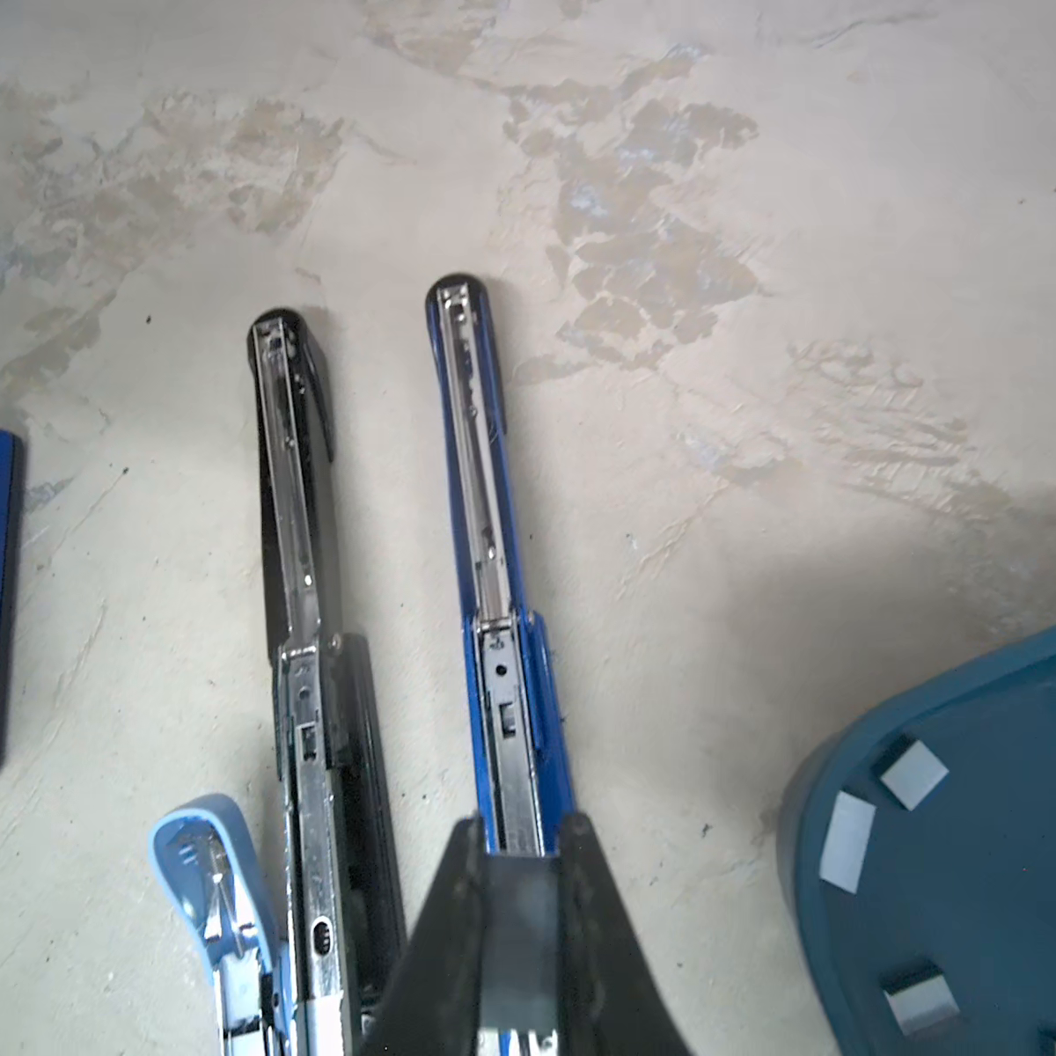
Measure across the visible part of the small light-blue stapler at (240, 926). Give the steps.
Real size ≈ 2.9 cm
Endpoints: (195, 944), (272, 914)
Size in the image = √((272 − 195)² + (944 − 914)²) = 83 px
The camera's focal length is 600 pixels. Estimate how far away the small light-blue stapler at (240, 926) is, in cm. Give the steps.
Distance = focal length × real size / size in the image = 600 × 2.9 / 83 = 21.0 cm
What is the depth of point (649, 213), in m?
0.29
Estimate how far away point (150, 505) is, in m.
0.27
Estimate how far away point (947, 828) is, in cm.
19.5
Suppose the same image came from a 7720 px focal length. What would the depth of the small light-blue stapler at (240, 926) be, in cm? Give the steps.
Distance = focal length × real size / size in the image = 7720 × 2.9 / 83 = 269.7 cm
